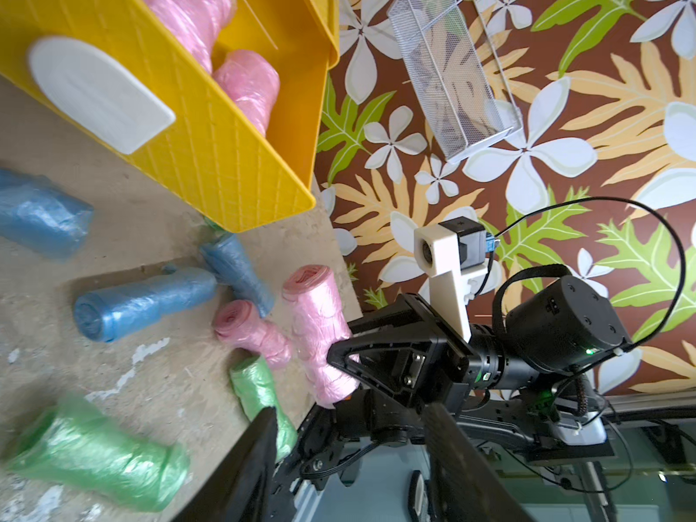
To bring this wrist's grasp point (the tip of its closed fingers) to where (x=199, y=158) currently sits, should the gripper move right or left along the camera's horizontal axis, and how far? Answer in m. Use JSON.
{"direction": "left", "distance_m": 0.074}

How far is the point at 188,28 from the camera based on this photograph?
0.154 m

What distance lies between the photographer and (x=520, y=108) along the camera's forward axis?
1.807ft

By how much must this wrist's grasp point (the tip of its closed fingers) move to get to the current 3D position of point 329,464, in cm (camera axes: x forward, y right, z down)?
(33.2, -2.9, 22.6)

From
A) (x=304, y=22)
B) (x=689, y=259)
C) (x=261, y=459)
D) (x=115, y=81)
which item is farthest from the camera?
(x=689, y=259)

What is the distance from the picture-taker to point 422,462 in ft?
2.538

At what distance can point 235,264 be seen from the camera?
339 mm

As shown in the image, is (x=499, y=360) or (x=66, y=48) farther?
(x=499, y=360)

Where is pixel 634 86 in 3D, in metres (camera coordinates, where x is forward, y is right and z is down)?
(0.483, 0.492, -0.281)

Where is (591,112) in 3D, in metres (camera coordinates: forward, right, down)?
(0.512, 0.440, -0.252)

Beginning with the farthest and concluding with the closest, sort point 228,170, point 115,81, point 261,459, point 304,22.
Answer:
point 304,22 → point 228,170 → point 115,81 → point 261,459

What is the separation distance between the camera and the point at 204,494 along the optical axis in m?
0.063

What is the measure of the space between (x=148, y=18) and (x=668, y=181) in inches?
29.32

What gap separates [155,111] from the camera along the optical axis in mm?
113

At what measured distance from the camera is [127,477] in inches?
8.13

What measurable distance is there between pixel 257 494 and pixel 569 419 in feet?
1.047

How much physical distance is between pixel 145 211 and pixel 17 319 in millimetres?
127

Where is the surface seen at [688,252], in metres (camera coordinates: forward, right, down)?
(0.505, 0.610, -0.015)

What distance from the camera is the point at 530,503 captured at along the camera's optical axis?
1139mm

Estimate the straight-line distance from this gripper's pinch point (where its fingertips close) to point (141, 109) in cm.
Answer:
13.2

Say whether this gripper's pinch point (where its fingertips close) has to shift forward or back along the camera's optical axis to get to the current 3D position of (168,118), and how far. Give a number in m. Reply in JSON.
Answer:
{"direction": "forward", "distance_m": 0.019}

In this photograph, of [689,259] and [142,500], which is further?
[689,259]

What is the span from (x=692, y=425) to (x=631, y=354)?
0.520 feet

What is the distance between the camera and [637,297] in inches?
21.55

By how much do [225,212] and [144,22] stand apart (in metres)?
0.092

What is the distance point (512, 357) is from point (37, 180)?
379mm

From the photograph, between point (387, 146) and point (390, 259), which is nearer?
point (387, 146)
